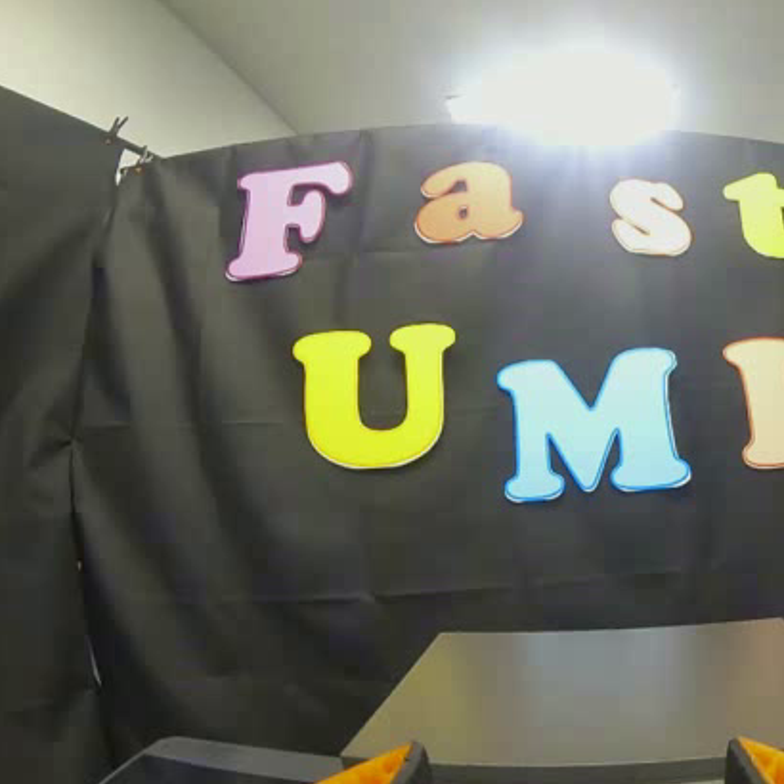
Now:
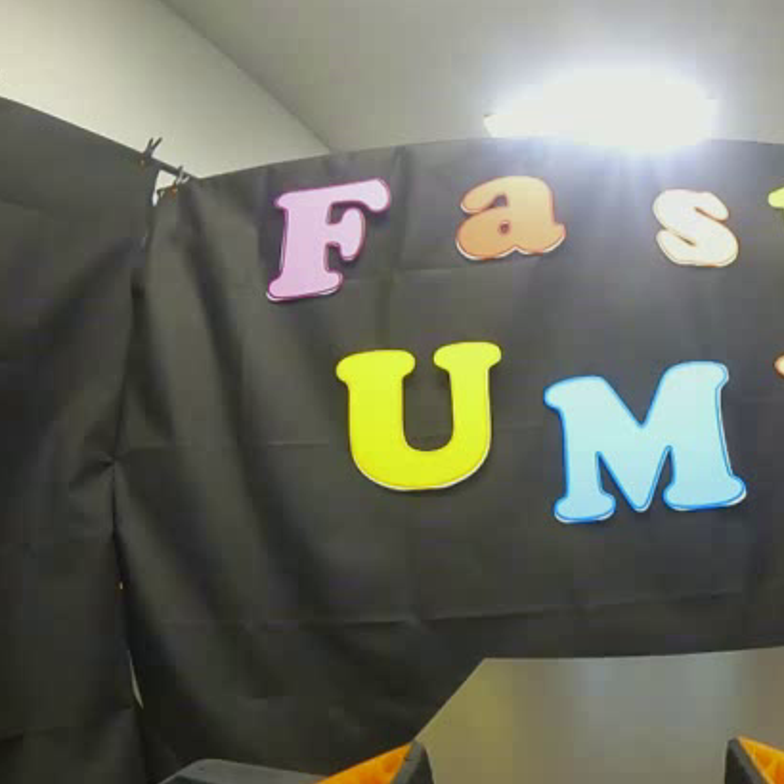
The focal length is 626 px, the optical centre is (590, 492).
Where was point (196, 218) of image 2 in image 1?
[158, 197]
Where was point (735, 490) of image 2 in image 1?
[680, 473]
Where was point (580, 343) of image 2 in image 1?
[533, 327]
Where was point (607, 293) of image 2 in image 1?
[561, 279]
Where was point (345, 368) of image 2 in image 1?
[302, 348]
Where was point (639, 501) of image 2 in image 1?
[587, 482]
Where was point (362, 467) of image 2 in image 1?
[317, 446]
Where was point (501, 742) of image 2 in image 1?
[456, 711]
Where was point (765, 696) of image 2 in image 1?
[707, 669]
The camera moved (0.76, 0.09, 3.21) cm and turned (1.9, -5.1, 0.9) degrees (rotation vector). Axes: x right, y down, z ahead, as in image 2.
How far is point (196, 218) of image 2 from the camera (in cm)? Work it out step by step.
Same point in image 1: (158, 197)
Lens distortion: too large to triangulate
Depth ≈ 110.4 cm
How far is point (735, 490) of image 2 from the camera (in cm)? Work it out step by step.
Same point in image 1: (680, 473)
Lens distortion: small
Without the rotation = (680, 473) rotated by (-1.9, 5.1, -0.9) degrees = (738, 492)
Shift in x = 738 − 735 = 3 px, too small to triangulate
Depth ≈ 113.2 cm
